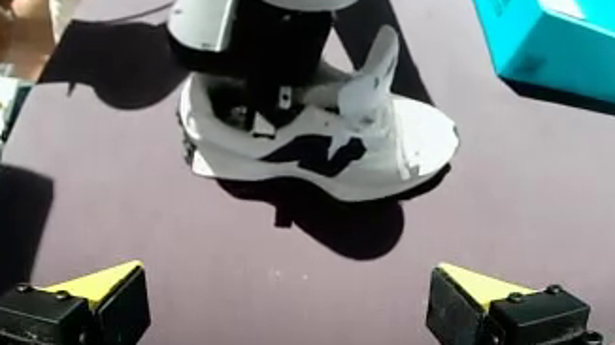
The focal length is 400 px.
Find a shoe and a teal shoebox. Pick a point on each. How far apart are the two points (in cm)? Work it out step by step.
Shoe: at (363, 142), depth ~ 37.1 cm
Teal shoebox: at (563, 25), depth ~ 42.7 cm
Difference across the image ~ 32.9 cm
Depth difference = 42.7 - 37.1 = 5.6 cm
Distance = sqrt(difference across the image**2 + depth difference**2) = sqrt(32.9**2 + 5.6**2) = 33.4 cm
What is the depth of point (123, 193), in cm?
39.0
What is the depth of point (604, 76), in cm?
48.8
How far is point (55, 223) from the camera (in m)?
0.36
